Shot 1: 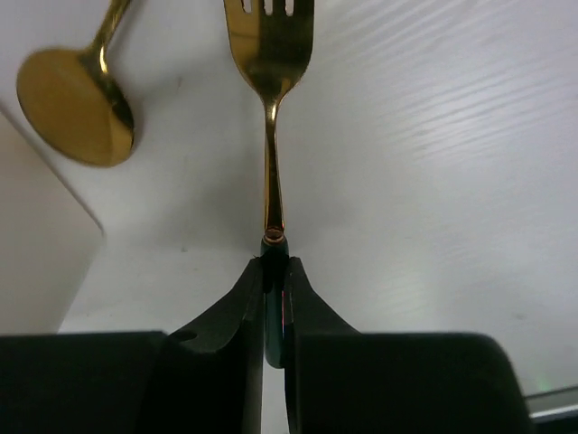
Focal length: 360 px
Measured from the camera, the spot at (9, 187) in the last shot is 123 mm away.
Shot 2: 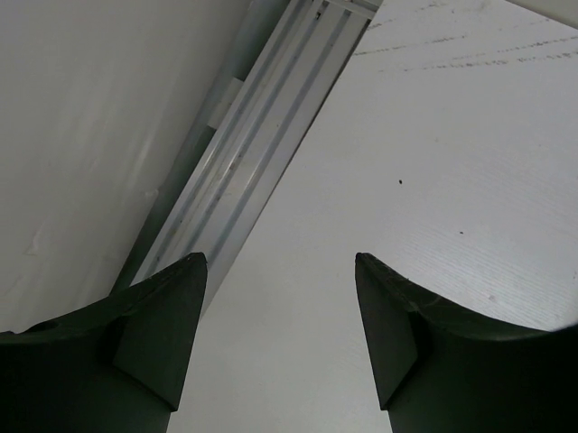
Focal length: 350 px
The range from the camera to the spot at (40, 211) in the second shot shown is 283 mm.
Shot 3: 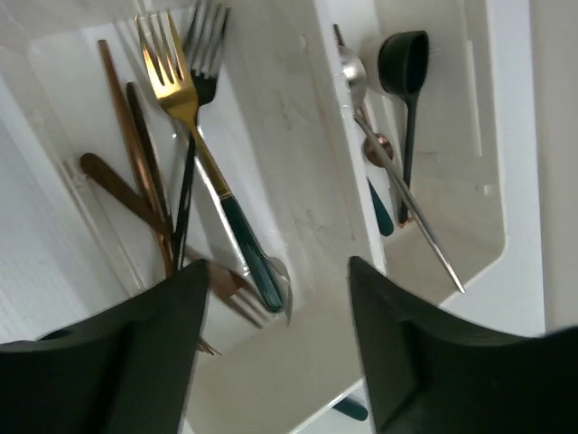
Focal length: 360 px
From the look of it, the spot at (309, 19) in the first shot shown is 108 mm from the camera.
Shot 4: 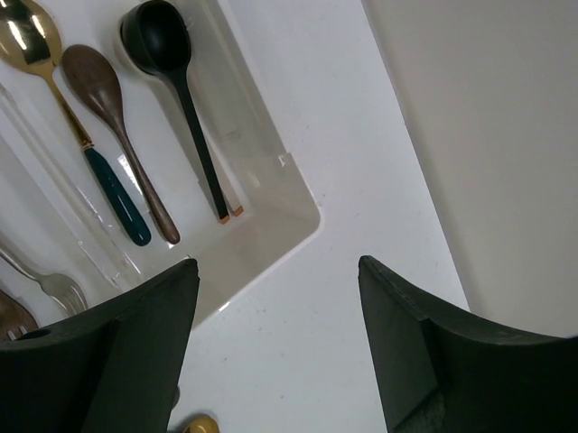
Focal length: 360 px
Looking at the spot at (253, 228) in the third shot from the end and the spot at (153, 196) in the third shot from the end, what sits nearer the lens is the spot at (253, 228) in the third shot from the end.
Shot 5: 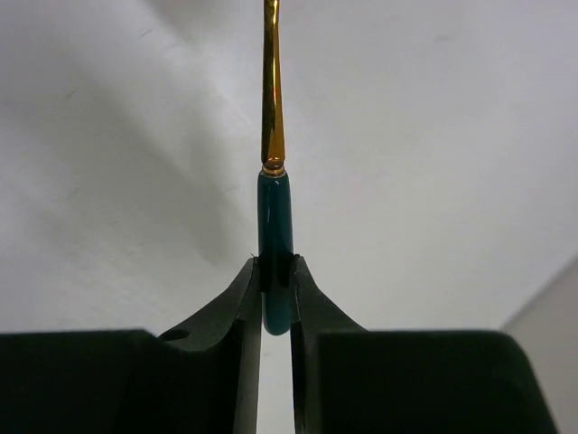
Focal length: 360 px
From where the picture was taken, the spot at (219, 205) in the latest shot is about 196 mm away.
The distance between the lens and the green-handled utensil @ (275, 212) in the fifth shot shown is 133 mm.
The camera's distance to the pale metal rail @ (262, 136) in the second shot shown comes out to 414 mm.
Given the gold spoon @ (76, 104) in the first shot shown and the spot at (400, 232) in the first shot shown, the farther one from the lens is the spot at (400, 232) in the first shot shown.
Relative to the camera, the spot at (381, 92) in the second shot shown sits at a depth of 388 mm.
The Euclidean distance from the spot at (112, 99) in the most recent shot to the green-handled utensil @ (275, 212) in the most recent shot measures 96 mm.
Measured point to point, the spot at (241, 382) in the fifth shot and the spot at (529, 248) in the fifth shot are 314 mm apart.
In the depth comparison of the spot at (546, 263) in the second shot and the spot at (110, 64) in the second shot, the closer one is the spot at (110, 64) in the second shot.
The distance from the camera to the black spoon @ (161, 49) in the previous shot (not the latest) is 246 mm.
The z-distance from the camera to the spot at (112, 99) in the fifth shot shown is 161 mm.
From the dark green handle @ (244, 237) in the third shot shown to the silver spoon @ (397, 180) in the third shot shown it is 147 mm.
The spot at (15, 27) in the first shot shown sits 118 mm from the camera.
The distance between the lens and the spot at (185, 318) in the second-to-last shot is 130 mm.
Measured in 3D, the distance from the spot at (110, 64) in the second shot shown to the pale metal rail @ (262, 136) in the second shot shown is 176 mm.
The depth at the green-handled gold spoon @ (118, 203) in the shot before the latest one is 268 mm.
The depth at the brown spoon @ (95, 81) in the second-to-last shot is 246 mm.
